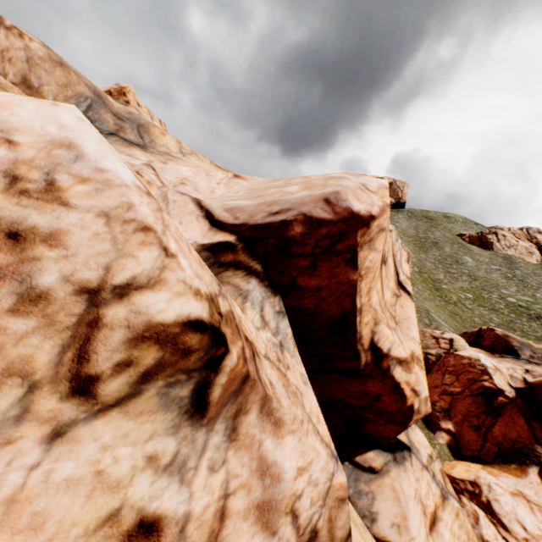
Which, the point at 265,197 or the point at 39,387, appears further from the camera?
the point at 265,197

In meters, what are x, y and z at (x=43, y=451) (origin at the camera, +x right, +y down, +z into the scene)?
(-2.35, 1.87, 2.80)

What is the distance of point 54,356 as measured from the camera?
2879 mm

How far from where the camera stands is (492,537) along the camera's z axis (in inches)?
429

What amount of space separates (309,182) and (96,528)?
7775 millimetres

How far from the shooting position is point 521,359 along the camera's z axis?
23.0 m

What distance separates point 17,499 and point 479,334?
3390cm

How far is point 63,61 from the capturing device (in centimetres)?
1156

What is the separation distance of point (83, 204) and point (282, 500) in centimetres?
535

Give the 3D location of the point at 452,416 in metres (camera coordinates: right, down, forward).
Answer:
(11.51, 9.20, 17.17)

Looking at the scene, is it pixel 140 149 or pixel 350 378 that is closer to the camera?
pixel 350 378

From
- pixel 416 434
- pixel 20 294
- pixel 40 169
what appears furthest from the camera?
pixel 416 434

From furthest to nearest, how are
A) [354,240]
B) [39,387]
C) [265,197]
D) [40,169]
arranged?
1. [265,197]
2. [354,240]
3. [40,169]
4. [39,387]

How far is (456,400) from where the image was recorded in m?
17.8

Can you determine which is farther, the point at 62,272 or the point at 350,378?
the point at 350,378

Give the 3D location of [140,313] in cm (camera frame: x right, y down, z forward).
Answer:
(-162, 53, 335)

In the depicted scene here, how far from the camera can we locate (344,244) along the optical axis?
6.20 metres

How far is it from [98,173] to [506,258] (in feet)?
255

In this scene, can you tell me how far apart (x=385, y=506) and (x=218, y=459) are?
769cm

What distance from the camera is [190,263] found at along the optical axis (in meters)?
4.25

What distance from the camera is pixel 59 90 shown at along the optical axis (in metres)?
11.3

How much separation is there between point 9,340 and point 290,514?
4.72m

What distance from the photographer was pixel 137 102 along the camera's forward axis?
27.8 m
